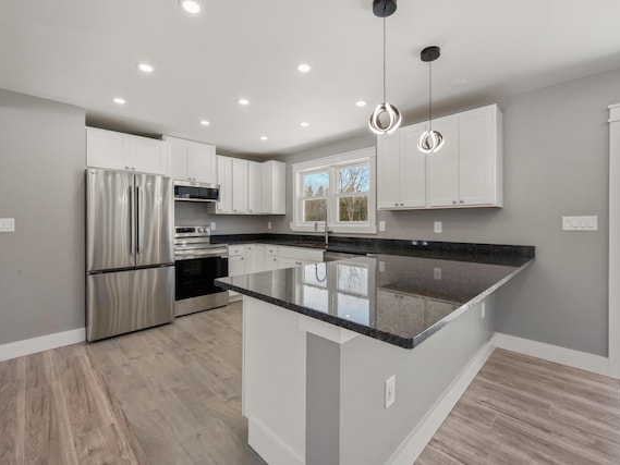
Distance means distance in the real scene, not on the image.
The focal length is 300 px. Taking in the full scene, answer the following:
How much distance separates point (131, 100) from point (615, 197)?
168 inches

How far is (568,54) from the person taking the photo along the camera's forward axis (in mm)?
2107

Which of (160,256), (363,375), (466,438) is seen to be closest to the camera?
(363,375)

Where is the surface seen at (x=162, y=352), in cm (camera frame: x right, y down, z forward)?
(-138, 112, 278)

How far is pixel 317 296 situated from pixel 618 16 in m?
2.39

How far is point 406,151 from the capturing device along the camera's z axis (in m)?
3.17

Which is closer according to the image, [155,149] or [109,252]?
[109,252]

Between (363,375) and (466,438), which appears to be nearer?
(363,375)

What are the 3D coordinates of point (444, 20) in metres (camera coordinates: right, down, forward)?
(0.80, -1.27, 1.76)

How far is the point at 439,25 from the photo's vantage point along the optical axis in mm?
1808

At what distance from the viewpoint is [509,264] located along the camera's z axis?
2157mm

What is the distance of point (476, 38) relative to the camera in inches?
75.8

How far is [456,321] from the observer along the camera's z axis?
195cm

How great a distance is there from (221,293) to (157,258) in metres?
1.05

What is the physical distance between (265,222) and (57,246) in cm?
311

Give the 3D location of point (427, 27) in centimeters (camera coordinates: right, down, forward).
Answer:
(73, -127, 183)

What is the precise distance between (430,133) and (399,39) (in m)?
0.66

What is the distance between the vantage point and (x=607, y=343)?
2.34 m

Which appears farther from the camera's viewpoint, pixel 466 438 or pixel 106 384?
pixel 106 384

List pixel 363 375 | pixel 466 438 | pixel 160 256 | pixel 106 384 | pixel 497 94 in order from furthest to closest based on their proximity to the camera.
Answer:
1. pixel 160 256
2. pixel 497 94
3. pixel 106 384
4. pixel 466 438
5. pixel 363 375

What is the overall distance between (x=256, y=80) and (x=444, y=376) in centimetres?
264

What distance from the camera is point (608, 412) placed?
1878 millimetres

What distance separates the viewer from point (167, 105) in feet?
9.85
